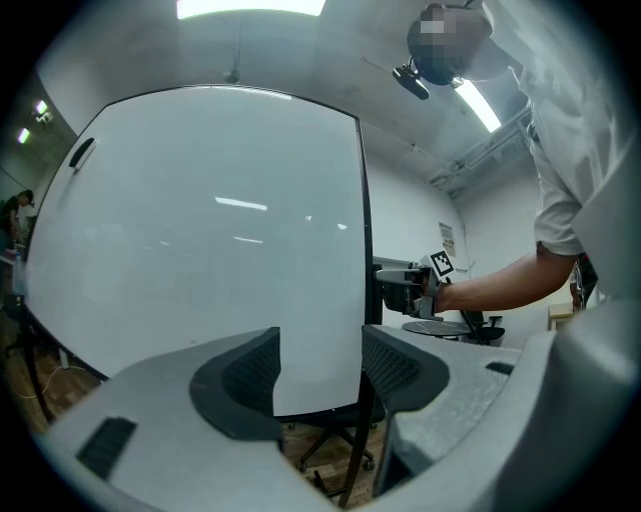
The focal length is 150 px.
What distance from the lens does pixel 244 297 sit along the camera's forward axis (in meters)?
0.24

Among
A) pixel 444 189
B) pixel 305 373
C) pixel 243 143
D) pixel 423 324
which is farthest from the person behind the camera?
pixel 444 189

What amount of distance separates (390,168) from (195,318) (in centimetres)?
272.5

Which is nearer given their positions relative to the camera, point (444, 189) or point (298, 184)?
point (298, 184)

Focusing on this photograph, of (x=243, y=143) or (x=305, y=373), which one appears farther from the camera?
(x=243, y=143)

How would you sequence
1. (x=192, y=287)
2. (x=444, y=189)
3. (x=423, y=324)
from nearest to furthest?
(x=192, y=287)
(x=423, y=324)
(x=444, y=189)

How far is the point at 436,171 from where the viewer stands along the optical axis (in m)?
2.11

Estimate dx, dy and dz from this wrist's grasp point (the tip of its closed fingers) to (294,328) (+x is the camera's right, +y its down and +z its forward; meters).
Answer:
(-0.059, 0.083, 0.149)

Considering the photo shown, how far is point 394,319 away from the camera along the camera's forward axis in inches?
64.97

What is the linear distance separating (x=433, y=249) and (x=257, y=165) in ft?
8.15

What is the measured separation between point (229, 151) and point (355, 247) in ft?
1.20

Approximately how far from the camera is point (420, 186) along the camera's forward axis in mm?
2251

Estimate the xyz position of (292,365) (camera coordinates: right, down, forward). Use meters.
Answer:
(-0.055, 0.208, 0.243)

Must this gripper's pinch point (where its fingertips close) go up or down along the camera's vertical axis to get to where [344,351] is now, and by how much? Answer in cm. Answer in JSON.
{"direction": "down", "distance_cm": 14.8}

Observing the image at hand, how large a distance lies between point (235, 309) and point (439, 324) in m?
2.09

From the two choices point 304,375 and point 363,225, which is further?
point 363,225

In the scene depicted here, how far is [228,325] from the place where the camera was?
8.70 inches

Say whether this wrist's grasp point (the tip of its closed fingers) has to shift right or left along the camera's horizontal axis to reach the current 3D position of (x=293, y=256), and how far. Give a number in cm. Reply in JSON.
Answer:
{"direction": "left", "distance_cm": 6.3}

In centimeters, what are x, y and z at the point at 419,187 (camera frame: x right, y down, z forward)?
(166.3, -115.7, 223.2)

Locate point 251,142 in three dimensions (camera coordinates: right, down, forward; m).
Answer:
(-0.171, -0.273, 0.299)

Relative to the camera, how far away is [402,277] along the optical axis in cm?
29.7

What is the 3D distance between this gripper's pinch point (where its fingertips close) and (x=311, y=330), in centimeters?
18.5

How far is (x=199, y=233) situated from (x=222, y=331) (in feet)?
0.59

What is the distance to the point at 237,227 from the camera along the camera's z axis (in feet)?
0.85

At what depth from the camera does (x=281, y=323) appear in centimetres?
25.4

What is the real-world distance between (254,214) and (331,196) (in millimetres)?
175

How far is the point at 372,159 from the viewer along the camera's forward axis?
2023 mm
